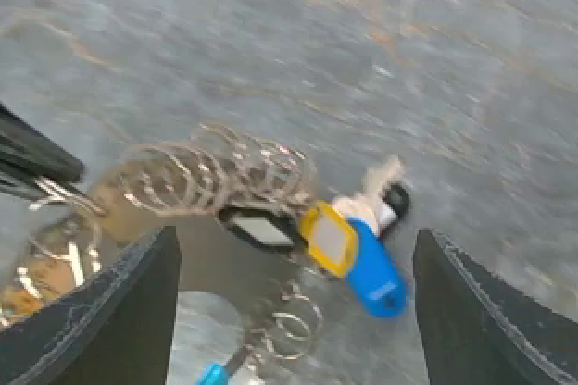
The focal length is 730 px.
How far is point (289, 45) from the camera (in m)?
0.399
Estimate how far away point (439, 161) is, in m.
0.350
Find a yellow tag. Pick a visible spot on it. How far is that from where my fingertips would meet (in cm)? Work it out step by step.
Where the fingertips would meet: at (296, 247), depth ≈ 14.9 cm
Yellow tag: at (332, 241), depth ≈ 26.5 cm
Ahead = object depth − fingertip depth = 26.5 − 14.9 = 11.6 cm
Right of the fingertips ≈ 1.1 cm
Down from the fingertips ≈ 1.4 cm
Distance = √(ahead² + right² + down²) = √(11.6² + 1.1² + 1.4²) = 11.7 cm
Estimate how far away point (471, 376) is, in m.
0.101
